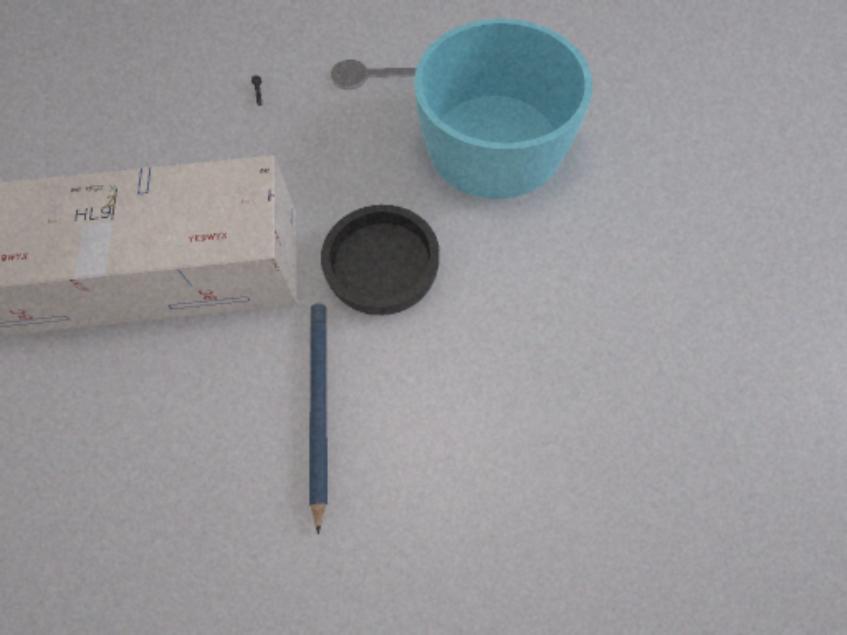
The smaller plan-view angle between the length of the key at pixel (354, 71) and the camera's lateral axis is 9°.
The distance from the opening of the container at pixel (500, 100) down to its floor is 1.6 inches.
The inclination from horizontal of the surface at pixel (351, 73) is 0°.
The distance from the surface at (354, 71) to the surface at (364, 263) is 5.0 inches.
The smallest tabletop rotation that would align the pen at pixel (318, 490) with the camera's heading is 1°.
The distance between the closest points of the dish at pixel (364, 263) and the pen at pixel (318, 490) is 0.3 inches.
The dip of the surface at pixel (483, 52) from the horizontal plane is 84°.
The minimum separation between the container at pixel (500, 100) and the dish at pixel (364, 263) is 1.1 inches.
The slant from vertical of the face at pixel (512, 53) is 6°.
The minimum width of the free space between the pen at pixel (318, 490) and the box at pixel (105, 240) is 0.3 inches.
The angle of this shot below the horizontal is 65°.
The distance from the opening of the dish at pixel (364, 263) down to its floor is 0.3 inches.
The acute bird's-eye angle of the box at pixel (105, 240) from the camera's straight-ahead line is 87°.
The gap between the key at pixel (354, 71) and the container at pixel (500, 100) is 1.0 inches.
